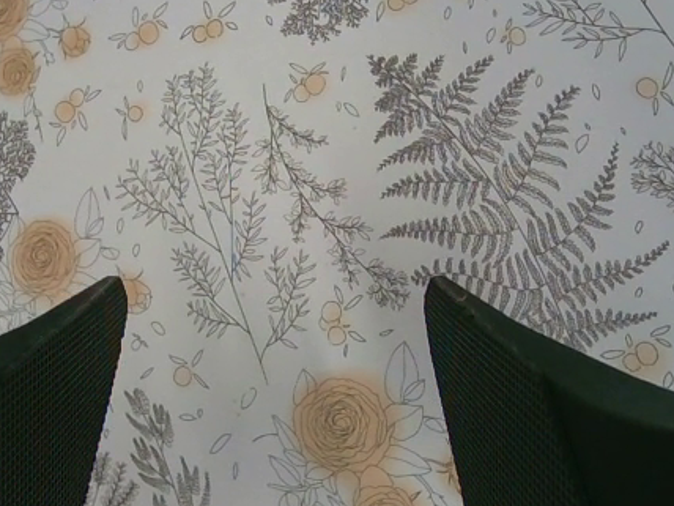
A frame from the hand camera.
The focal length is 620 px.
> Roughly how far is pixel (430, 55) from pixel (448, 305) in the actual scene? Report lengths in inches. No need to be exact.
about 7 inches
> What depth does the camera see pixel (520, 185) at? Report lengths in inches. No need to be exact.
about 10 inches
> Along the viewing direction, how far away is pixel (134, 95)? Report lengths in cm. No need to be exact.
about 30 centimeters
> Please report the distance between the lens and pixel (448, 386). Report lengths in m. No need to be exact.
about 0.14 meters
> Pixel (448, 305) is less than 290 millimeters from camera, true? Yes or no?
yes
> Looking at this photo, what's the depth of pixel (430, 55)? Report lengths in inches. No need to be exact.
about 11 inches
